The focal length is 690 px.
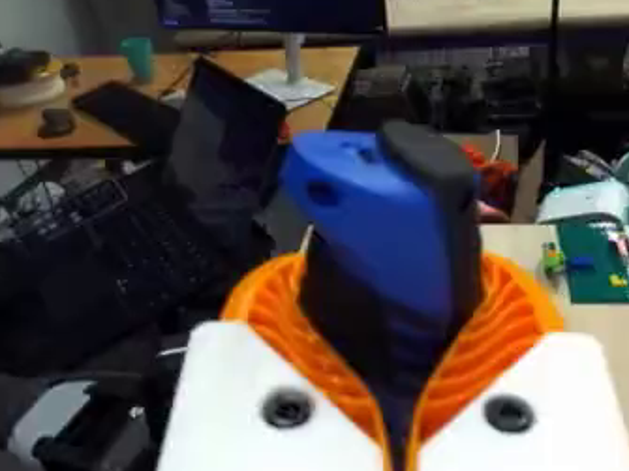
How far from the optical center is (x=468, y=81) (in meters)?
2.947

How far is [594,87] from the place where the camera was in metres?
2.312

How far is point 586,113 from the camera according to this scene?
218.9 centimetres

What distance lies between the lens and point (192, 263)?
882 mm

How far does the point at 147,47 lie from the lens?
1840 millimetres

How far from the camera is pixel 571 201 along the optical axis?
3.163 ft

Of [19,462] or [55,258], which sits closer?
[19,462]

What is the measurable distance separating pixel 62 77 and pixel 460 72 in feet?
5.649

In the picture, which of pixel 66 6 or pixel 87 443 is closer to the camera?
pixel 87 443

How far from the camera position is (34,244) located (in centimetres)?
104.0

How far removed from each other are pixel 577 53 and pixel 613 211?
6.027 ft

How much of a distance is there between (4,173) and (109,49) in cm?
98.4

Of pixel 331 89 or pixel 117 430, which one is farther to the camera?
pixel 331 89

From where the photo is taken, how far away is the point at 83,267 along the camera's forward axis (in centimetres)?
95.6

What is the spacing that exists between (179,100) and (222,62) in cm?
31.2

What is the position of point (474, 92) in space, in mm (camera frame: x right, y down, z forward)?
(687, -615, 2895)

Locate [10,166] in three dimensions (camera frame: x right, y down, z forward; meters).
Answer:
(-1.287, -0.298, 3.051)

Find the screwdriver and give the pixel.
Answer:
(378, 263)
